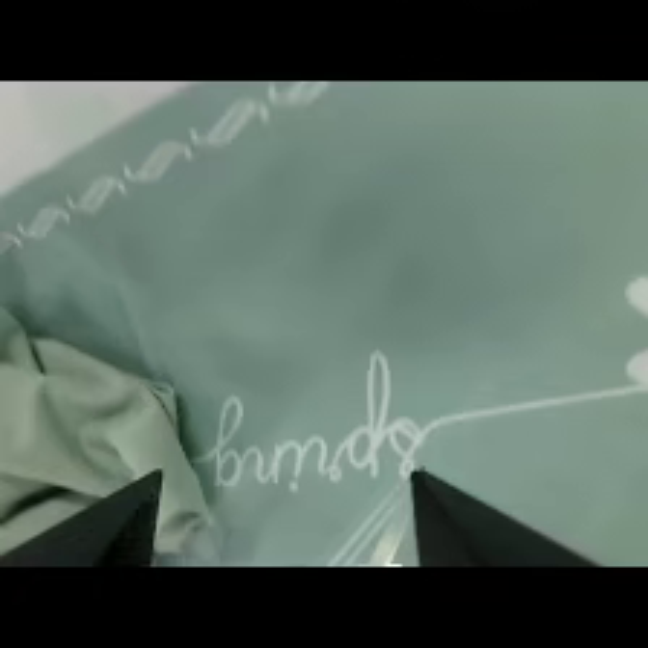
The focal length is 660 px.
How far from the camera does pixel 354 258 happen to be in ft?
0.723

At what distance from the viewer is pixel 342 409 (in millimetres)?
240

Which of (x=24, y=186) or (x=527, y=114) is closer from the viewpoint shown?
(x=527, y=114)

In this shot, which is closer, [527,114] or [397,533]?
[527,114]

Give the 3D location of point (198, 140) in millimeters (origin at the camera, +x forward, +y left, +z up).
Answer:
(235, 30, 78)

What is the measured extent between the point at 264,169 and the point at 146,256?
6.7 centimetres

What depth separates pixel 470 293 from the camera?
0.666 ft

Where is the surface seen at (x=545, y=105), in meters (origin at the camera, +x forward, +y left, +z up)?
(0.176, -0.070, 0.067)

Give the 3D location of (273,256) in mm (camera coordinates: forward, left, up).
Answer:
(236, 3, 37)

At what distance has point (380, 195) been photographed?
8.24 inches

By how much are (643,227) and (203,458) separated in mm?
187

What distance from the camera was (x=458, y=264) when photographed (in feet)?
0.663

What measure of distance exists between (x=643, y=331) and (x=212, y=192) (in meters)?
0.147

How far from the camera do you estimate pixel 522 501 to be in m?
0.216

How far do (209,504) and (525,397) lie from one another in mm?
149

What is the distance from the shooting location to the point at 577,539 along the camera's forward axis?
0.211 metres

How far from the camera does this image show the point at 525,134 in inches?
7.11

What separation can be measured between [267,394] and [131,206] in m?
0.091

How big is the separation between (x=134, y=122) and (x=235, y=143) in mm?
45

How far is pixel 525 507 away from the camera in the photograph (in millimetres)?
216
